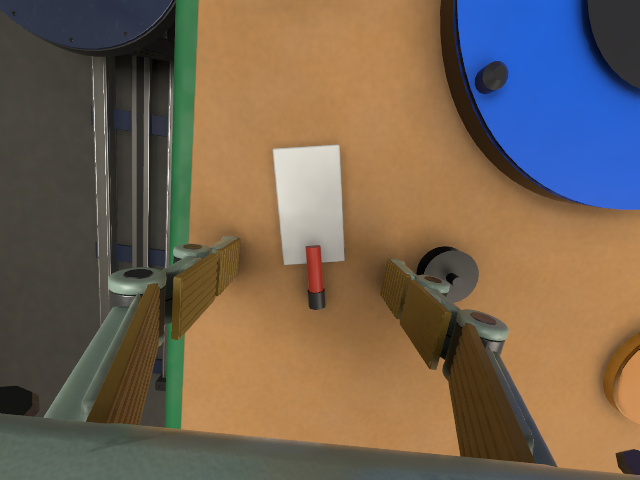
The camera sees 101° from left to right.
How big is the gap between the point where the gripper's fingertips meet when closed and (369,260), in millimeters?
52

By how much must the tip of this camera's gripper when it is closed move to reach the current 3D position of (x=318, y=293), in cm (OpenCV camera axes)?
(0.5, 1.6, 0.8)

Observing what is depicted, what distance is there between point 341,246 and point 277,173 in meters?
0.075

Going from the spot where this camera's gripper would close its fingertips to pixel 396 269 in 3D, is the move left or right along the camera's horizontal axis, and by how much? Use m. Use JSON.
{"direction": "right", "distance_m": 0.061}

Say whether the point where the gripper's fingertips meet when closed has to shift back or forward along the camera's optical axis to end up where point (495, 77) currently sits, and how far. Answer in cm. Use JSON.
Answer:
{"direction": "back", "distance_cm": 4.2}

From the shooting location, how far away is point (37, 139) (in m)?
0.856

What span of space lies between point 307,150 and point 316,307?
0.395ft

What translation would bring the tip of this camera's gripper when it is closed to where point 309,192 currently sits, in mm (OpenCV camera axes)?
(-2, -62, 2)

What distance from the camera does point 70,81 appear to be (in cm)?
82.3

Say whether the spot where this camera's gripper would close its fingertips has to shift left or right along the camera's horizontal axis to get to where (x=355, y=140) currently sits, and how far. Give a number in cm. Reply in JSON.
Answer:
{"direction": "right", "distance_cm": 3.2}

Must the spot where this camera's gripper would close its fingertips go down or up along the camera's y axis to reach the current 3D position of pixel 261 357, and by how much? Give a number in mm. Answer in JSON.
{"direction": "down", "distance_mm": 79}

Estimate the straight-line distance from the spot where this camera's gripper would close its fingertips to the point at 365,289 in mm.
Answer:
54

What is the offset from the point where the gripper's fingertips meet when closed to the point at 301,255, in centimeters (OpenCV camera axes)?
(-0.9, -1.3, 1.2)

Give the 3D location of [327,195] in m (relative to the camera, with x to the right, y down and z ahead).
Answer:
(0.006, -0.034, 0.201)

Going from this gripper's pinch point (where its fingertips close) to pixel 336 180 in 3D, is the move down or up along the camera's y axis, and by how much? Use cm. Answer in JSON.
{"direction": "up", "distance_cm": 7.1}

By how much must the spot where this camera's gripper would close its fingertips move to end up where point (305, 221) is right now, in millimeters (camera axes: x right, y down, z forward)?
(-6, -40, 6)

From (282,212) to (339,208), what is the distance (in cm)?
4.4

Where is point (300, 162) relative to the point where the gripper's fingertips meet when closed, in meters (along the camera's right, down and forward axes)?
(-0.009, -0.083, -0.003)

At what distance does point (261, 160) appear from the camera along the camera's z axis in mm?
199

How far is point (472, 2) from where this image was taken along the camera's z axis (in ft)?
0.519
